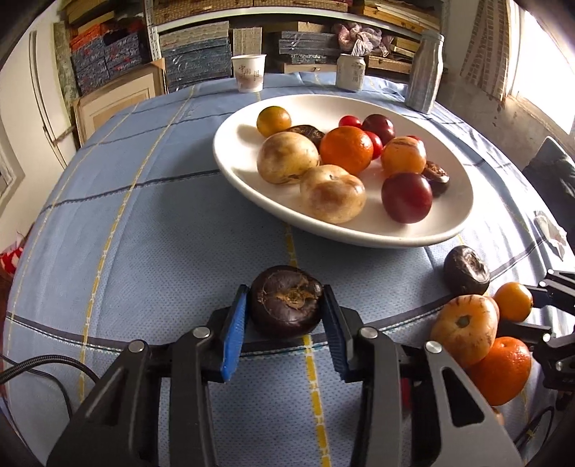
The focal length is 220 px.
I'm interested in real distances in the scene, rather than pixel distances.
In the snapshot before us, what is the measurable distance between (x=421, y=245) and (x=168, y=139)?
12.58 inches

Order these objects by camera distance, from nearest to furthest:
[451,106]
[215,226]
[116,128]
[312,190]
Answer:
[312,190] < [215,226] < [116,128] < [451,106]

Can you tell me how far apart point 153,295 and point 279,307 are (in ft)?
0.289

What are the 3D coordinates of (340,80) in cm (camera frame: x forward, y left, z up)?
(39.9, -12.7, 35.5)

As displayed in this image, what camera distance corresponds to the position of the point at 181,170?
21.0cm

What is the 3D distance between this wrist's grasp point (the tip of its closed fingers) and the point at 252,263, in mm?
30

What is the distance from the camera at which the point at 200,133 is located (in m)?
0.263

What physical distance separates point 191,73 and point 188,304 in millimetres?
1336

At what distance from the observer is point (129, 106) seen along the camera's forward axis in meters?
0.405

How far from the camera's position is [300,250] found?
5.86 inches

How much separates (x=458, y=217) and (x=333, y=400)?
154mm

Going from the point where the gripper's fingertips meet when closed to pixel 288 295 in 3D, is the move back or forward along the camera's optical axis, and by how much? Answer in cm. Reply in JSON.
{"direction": "back", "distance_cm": 2.3}

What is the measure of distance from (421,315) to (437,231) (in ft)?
0.202

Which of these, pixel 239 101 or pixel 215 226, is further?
pixel 239 101

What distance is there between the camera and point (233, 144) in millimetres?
189

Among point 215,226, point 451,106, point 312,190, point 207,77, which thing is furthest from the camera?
point 451,106

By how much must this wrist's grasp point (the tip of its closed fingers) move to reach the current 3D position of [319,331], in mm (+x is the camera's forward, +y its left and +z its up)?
(-15, -20, -19)

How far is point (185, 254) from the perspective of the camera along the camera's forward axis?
0.146 m

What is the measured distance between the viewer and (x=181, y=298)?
126mm

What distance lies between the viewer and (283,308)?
0.341 ft

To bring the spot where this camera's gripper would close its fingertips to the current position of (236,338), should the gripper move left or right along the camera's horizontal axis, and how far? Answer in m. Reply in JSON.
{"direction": "left", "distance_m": 0.020}

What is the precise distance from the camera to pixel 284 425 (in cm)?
8.2

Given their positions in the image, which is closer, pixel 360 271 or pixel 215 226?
pixel 360 271

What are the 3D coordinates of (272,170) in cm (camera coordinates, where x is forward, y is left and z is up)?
(14.7, 0.8, 4.5)

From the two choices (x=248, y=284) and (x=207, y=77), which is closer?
(x=248, y=284)

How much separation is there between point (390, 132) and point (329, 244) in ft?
0.491

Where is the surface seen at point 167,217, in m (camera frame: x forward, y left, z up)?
(0.168, 0.099, 0.016)
